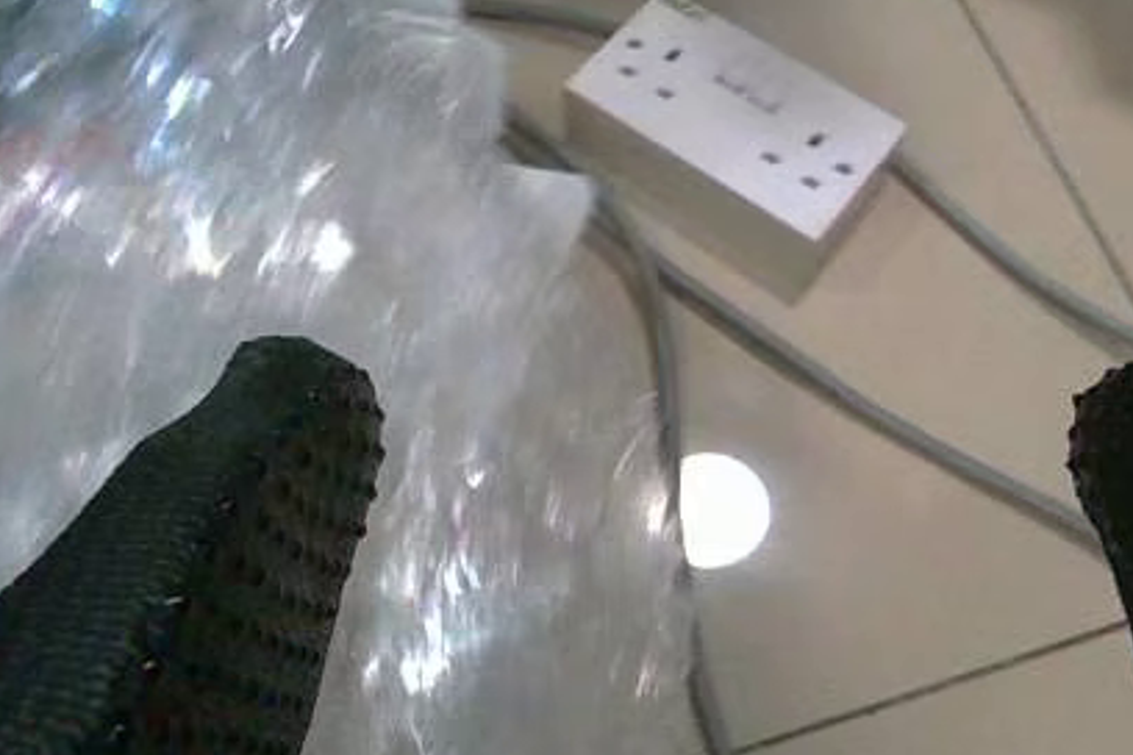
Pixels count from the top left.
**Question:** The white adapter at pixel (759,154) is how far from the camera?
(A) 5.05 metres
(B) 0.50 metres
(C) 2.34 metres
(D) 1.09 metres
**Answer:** (B)

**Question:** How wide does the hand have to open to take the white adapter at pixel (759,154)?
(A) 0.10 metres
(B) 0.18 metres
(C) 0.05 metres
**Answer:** (A)

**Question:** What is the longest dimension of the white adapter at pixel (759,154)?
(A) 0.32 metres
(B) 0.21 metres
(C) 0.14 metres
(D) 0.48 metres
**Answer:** (C)

